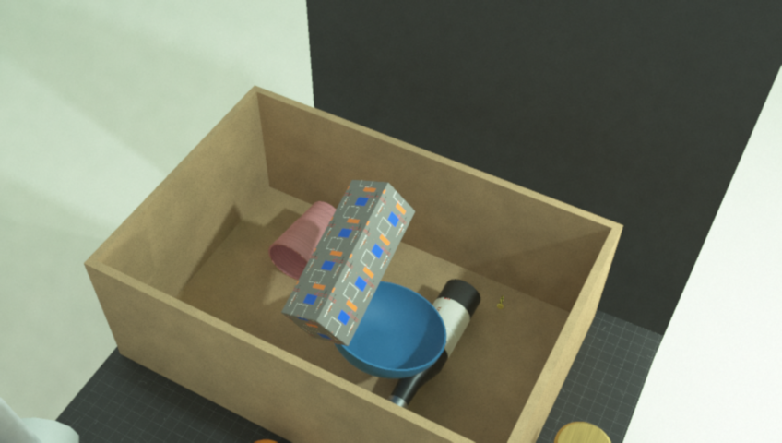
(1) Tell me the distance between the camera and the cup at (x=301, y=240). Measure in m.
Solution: The camera is separated from the cup at (x=301, y=240) by 1.4 m.
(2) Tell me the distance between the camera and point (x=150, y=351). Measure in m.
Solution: The camera is separated from point (x=150, y=351) by 1.3 m.
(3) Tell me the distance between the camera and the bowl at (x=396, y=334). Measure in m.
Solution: The camera is separated from the bowl at (x=396, y=334) by 1.3 m.
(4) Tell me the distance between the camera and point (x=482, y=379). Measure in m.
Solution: The camera is separated from point (x=482, y=379) by 1.3 m.
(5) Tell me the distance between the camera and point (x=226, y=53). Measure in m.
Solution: The camera is separated from point (x=226, y=53) by 2.8 m.
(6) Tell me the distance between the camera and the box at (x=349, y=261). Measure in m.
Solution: The camera is separated from the box at (x=349, y=261) by 1.2 m.
